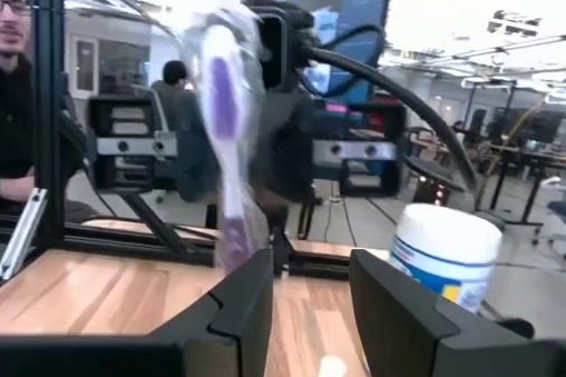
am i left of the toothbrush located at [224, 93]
No.
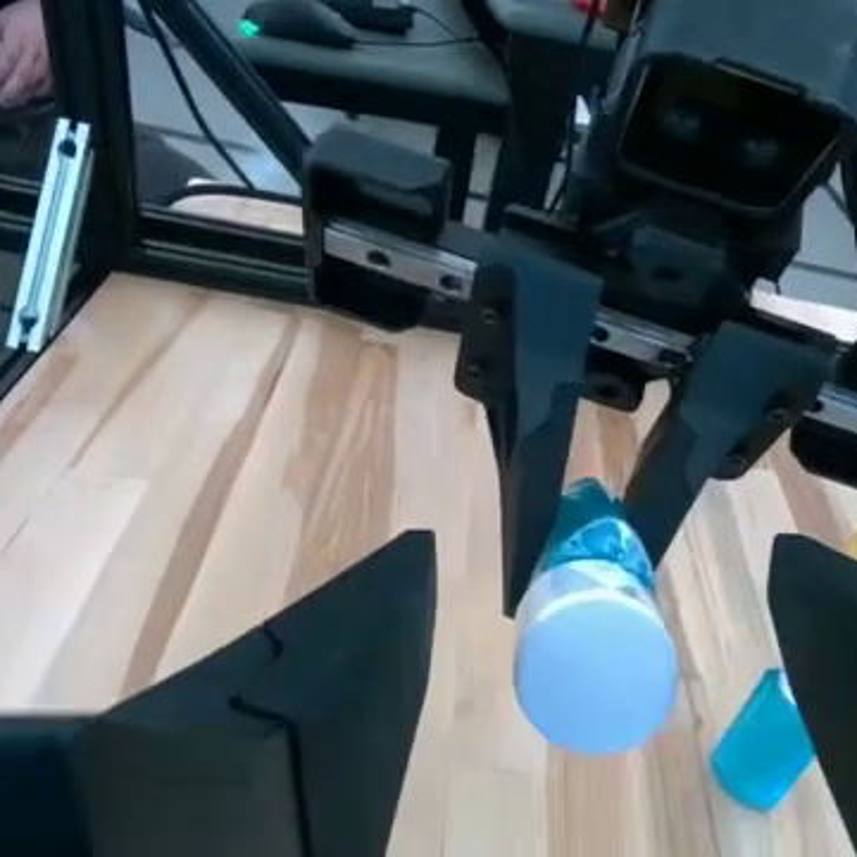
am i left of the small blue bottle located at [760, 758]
Yes.
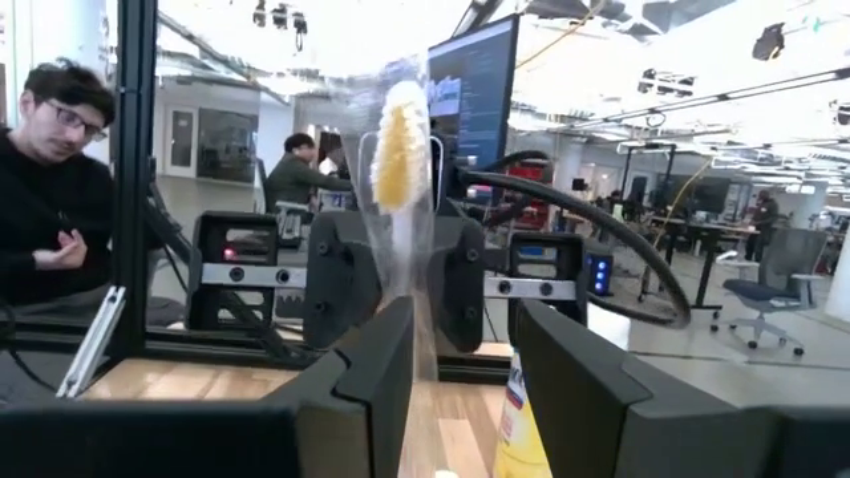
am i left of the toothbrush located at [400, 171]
No.
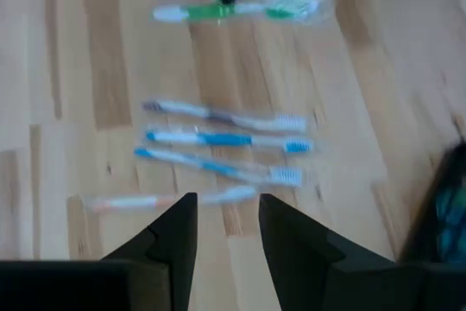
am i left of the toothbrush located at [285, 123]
Yes.
